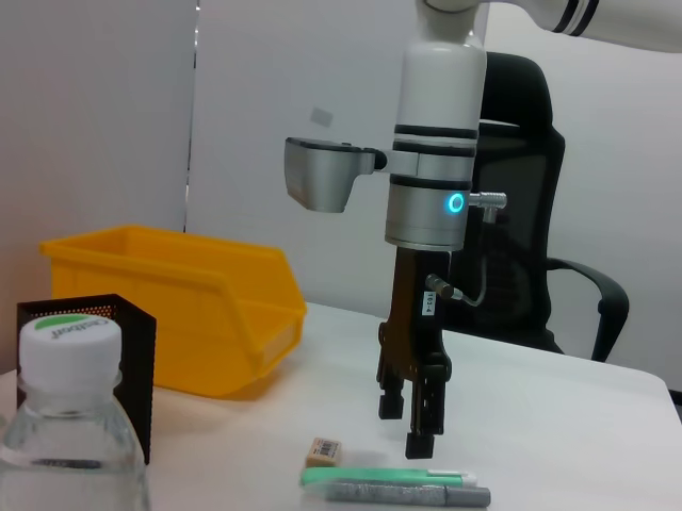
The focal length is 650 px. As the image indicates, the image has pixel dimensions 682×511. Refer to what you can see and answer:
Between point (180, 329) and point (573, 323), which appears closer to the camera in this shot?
point (180, 329)

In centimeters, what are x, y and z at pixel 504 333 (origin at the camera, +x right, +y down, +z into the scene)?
(48.3, 21.4, 183.9)

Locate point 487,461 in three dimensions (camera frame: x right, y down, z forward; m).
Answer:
(0.124, 0.164, 0.525)

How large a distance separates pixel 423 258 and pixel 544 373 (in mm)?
368

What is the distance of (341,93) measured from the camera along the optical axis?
88.8cm

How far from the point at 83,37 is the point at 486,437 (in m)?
0.559

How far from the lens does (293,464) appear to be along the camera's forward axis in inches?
19.26

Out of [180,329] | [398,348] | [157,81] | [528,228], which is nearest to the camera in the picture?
[398,348]

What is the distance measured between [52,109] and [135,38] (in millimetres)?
174

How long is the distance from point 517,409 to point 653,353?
2041 mm

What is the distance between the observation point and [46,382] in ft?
0.691

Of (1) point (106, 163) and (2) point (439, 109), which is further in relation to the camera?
(1) point (106, 163)

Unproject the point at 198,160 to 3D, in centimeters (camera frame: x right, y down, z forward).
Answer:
(-19.9, -14.5, 96.0)

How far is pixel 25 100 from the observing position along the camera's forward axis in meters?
0.610

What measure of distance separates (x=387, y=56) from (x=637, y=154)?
170.5 cm

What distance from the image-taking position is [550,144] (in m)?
1.867

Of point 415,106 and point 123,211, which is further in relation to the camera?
point 123,211

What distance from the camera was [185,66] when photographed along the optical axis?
908mm

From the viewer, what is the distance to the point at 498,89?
71.96 inches

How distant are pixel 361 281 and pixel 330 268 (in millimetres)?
49

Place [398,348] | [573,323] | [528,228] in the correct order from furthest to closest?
[573,323] → [528,228] → [398,348]

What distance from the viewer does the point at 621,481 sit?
517mm

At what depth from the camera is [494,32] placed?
2271mm
